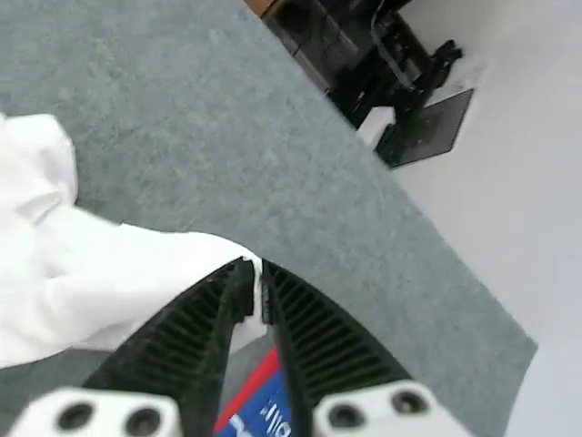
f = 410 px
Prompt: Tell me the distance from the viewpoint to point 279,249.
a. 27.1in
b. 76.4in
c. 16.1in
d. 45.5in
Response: c

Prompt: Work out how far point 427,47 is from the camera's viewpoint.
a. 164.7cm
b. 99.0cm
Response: a

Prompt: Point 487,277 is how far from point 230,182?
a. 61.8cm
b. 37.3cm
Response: a

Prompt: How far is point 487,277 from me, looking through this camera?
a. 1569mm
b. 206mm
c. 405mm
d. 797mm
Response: d

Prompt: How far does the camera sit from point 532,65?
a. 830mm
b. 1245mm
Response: b

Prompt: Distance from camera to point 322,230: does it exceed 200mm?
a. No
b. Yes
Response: b

